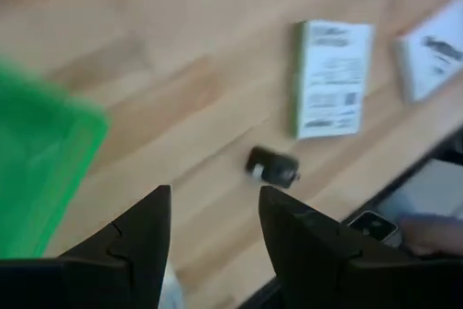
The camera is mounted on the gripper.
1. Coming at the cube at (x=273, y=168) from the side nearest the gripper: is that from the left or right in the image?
Left
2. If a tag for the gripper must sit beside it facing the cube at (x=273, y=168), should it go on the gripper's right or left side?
Right
